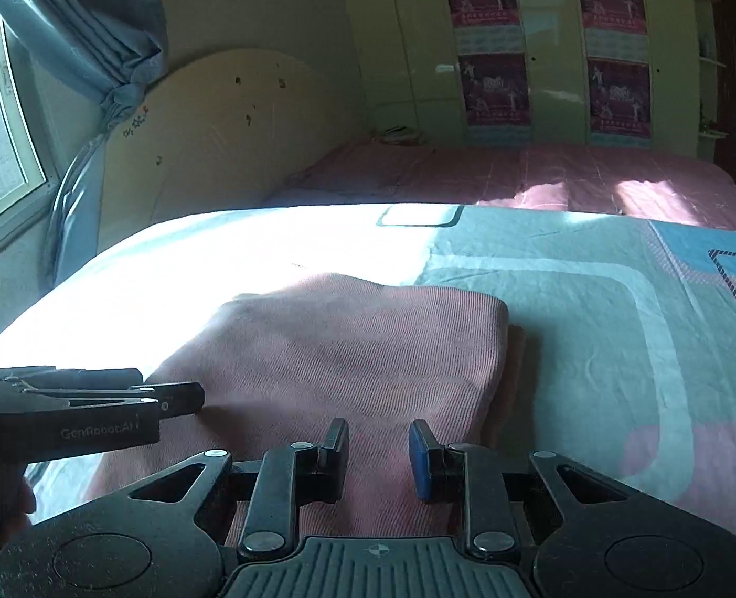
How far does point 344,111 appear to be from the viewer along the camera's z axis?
77.85 inches

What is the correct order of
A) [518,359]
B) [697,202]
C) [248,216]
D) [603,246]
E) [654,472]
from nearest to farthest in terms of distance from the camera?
1. [654,472]
2. [518,359]
3. [603,246]
4. [248,216]
5. [697,202]

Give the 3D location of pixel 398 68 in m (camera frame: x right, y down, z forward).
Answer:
(0.175, -1.412, 2.092)

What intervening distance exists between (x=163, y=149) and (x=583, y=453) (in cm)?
118.5

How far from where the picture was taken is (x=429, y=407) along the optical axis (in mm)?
208

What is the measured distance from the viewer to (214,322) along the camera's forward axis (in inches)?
11.04

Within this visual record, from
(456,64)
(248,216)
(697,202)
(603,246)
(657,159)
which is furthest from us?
(456,64)

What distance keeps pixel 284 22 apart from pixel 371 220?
1528 mm

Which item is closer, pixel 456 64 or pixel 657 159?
pixel 657 159

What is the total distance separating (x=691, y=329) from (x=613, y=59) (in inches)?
86.88

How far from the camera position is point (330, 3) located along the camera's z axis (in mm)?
1767

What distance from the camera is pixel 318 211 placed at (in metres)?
0.570

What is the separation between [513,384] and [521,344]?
4.0cm

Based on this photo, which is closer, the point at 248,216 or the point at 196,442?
the point at 196,442

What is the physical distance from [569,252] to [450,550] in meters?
0.372

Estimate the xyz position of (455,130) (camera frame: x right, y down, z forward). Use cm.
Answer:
(52.0, -104.0, 220.4)

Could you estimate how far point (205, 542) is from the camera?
51 mm

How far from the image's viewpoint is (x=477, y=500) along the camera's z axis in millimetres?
66

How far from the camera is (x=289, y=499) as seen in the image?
6.8 cm

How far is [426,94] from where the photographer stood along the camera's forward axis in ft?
7.003

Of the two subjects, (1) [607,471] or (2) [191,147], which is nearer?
(1) [607,471]

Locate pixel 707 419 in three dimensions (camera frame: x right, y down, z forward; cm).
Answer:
(21.8, 7.1, 17.1)

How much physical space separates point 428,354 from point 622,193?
1.118 metres
